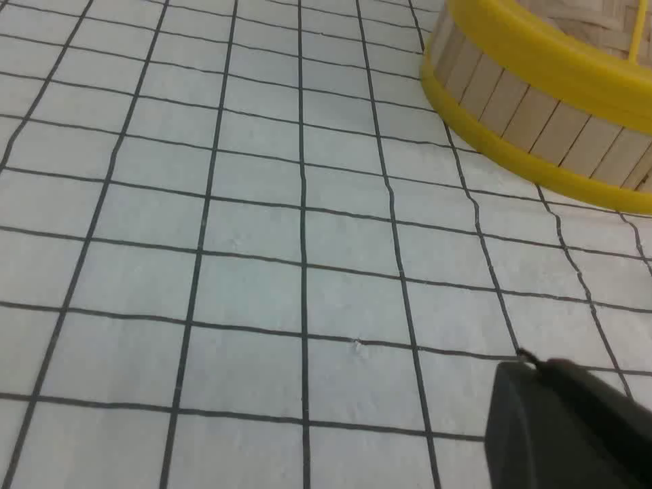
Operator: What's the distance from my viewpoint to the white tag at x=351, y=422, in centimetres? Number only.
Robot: Not visible
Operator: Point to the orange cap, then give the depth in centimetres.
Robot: Orange cap not visible
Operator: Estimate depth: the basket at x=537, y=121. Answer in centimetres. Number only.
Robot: 35.1
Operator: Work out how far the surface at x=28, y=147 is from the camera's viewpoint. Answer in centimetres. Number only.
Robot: 28.6
